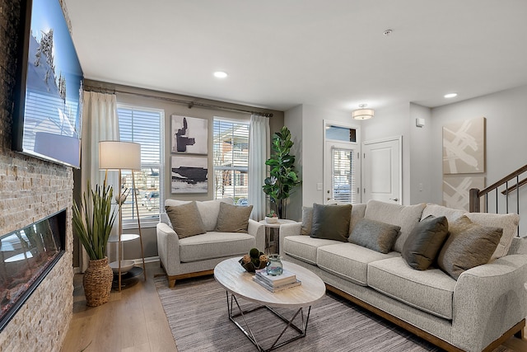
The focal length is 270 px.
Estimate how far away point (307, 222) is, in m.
3.502
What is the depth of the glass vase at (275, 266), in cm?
210.0
